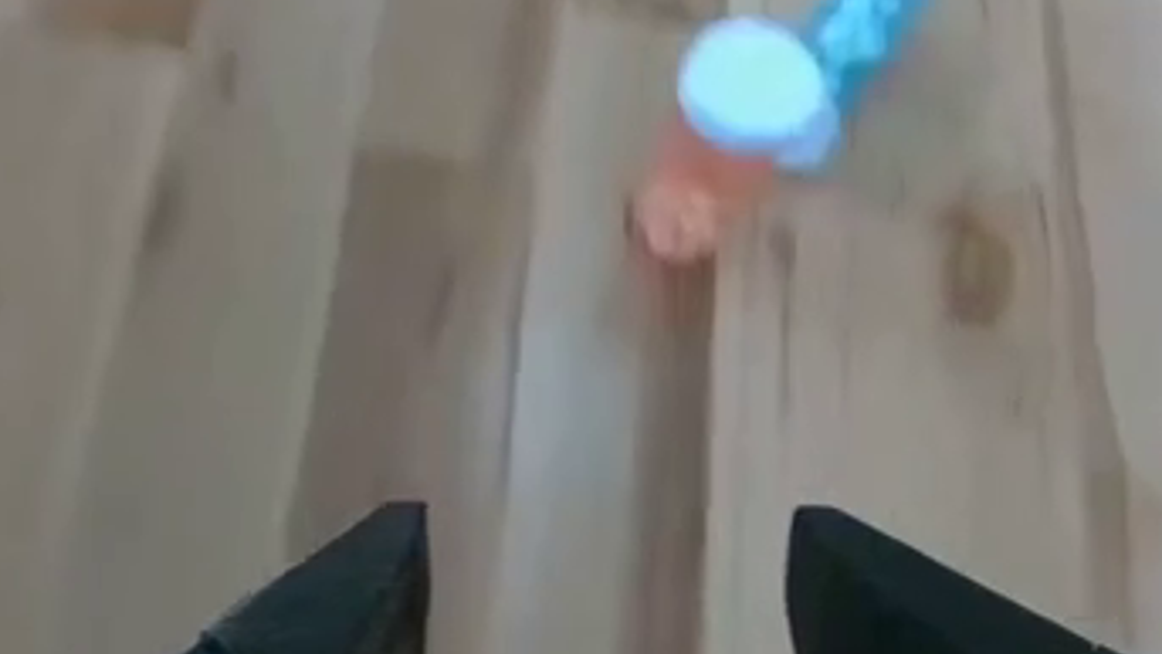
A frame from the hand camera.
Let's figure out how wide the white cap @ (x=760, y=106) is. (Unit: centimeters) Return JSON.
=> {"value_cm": 3.0}
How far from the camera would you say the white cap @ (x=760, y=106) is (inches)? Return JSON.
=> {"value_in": 8.1}
